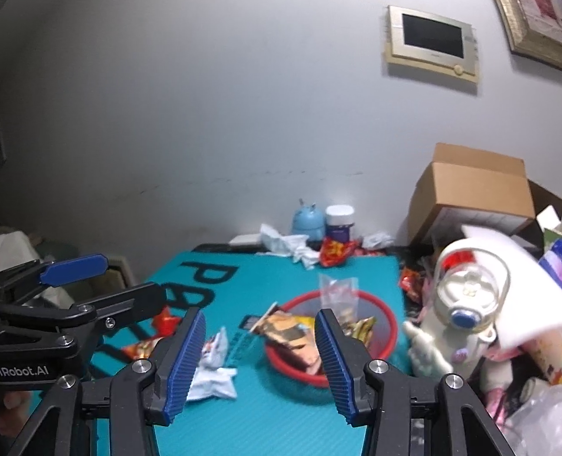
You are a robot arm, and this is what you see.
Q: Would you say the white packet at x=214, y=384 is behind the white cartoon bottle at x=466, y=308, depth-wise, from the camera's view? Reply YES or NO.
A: YES
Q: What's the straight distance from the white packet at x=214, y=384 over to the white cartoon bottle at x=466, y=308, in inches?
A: About 12.2 in
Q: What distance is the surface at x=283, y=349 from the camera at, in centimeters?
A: About 30.9 cm
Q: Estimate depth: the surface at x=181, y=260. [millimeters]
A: About 706 mm
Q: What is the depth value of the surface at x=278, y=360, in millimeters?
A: About 294 mm
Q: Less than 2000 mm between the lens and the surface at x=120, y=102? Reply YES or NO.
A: YES
